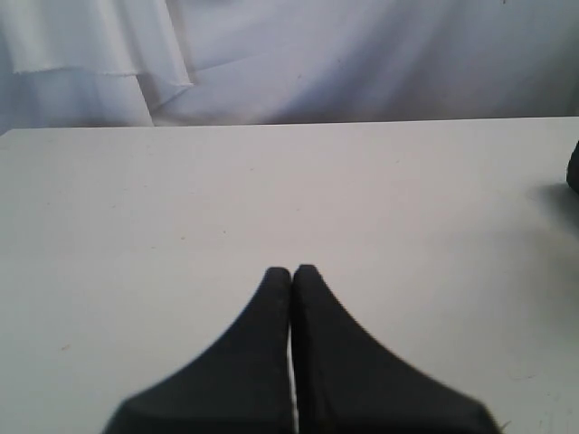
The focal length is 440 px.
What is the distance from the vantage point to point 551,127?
0.63 metres

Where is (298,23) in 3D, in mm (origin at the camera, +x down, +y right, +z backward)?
(-296, 19, -762)

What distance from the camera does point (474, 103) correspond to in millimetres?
831

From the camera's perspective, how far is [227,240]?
449 millimetres

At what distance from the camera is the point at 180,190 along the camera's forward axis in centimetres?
54.1

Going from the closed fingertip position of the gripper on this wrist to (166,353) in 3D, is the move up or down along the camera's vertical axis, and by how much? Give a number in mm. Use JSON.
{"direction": "down", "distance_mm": 85}

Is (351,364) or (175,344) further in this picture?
(175,344)

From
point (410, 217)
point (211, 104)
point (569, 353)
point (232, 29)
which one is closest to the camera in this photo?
point (569, 353)

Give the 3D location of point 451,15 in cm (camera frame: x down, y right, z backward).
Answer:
(-30.3, 27.4, -75.2)

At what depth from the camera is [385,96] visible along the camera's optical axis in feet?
2.72

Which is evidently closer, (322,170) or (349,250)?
(349,250)

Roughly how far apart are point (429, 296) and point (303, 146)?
314mm

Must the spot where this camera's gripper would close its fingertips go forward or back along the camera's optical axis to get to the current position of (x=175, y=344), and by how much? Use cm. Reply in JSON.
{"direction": "forward", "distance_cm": 22.1}

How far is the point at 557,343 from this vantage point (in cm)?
32.2

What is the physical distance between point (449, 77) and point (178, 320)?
0.66m

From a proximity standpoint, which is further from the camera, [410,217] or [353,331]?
[410,217]

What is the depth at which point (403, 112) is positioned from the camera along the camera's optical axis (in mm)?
848

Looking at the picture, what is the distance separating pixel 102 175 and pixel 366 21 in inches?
19.20

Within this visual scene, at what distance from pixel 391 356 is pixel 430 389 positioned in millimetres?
12

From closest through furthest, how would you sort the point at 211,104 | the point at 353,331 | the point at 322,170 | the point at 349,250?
the point at 353,331 < the point at 349,250 < the point at 322,170 < the point at 211,104

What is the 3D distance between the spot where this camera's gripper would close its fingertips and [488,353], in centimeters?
25.6

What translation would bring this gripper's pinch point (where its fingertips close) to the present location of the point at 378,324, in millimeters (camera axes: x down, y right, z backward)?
(67, 68, -226)

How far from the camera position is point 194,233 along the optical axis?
1.518 ft

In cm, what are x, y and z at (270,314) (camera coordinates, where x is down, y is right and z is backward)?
(2.3, -0.3, -8.8)

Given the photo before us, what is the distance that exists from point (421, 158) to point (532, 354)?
306 millimetres

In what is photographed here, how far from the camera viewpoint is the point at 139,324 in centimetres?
36.1

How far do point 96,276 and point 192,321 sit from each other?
0.12 meters
